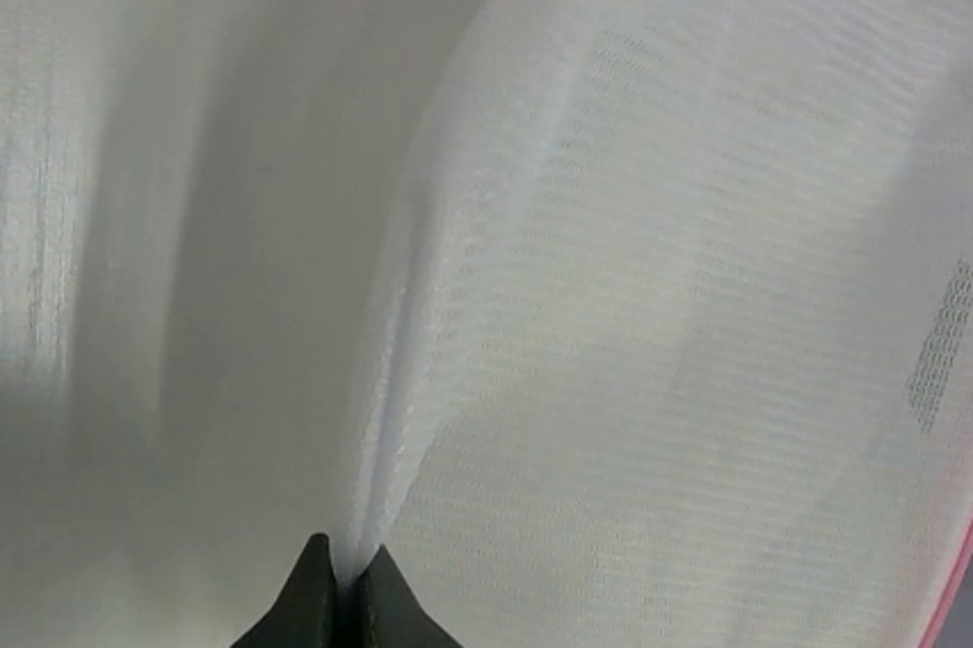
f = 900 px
Q1. From where this photo was taken, how far away is the laundry bag seen at <704, 313>? Report lengths in inches.
A1. 7 in

Q2. How much lateral travel brings the tool tip in line with the laundry bag seen at <704, 313>? Report lengths in inches.
A2. right by 3 in

